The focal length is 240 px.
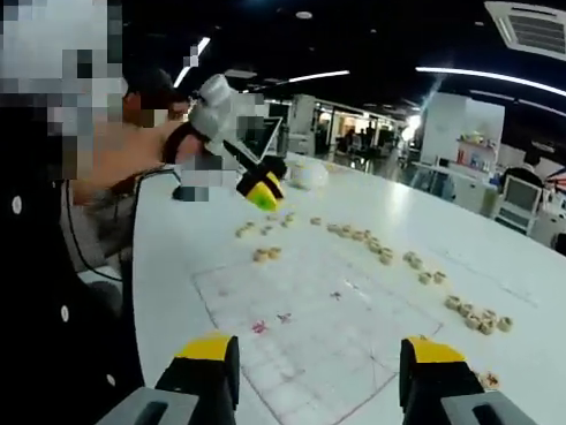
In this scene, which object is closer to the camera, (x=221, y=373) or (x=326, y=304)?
(x=221, y=373)

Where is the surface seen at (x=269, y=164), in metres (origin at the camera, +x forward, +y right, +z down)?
(0.924, -0.055, -0.186)

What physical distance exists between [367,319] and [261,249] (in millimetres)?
210

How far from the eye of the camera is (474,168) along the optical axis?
2862 millimetres

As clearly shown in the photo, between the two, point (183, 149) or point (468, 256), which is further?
point (468, 256)

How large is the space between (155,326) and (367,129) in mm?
5431

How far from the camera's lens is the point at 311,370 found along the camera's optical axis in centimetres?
20.4

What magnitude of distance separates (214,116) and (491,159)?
399.9cm

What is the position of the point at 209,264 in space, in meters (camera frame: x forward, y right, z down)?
(0.376, -0.121, 0.082)

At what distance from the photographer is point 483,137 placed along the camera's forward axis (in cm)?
270.6

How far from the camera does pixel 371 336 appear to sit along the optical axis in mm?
245

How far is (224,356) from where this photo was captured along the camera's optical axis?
0.084 m

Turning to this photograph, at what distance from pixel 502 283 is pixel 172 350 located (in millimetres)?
574

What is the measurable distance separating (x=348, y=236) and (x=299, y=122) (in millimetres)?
5380

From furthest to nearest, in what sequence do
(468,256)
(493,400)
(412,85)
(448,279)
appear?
(412,85), (468,256), (448,279), (493,400)

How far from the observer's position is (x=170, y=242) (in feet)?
1.419

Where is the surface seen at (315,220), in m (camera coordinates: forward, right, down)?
(0.564, 0.075, 0.019)

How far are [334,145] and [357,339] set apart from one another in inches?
211.09

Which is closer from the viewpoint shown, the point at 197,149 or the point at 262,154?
the point at 197,149

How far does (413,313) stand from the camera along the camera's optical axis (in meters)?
0.278

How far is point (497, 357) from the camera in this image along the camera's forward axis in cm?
17.4

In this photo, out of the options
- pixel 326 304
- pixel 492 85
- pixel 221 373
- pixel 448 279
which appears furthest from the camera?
pixel 492 85

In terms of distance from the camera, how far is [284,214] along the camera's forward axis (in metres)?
0.607
